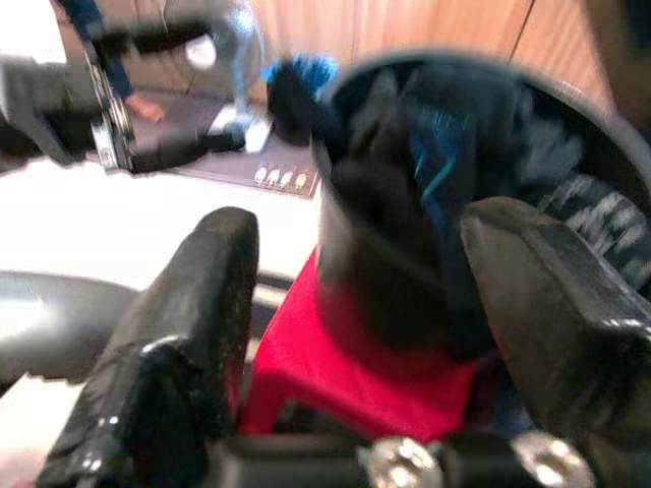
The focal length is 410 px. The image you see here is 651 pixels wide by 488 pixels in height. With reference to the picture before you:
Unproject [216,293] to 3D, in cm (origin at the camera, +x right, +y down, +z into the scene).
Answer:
(-1.7, 0.8, 6.3)

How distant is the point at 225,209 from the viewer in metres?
0.085

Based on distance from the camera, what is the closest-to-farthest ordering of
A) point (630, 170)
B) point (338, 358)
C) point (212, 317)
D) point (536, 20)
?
1. point (212, 317)
2. point (630, 170)
3. point (338, 358)
4. point (536, 20)

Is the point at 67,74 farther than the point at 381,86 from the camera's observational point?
No

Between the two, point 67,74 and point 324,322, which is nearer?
point 67,74

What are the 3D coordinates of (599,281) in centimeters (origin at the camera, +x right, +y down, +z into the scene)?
(4.2, 0.6, 6.3)

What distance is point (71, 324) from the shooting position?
361 millimetres

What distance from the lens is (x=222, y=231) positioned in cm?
7.4

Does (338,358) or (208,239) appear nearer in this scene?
(208,239)

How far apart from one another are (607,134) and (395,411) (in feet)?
1.113

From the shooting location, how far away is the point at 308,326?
19.52 inches

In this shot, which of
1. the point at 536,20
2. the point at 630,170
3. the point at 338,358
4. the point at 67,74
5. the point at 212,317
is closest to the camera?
the point at 212,317

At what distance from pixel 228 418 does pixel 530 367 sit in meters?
0.053

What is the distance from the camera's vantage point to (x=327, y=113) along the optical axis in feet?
1.048

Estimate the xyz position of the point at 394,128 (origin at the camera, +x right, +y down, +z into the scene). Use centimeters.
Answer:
(5.1, -8.3, 30.8)

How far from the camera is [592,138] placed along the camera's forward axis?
1.203 ft

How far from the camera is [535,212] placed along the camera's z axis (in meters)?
0.081

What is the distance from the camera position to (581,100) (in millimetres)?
377

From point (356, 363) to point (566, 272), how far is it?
1.412 ft

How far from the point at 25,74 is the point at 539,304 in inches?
10.38

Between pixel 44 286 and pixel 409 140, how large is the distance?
1.126 ft

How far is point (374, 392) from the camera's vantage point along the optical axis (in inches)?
18.06
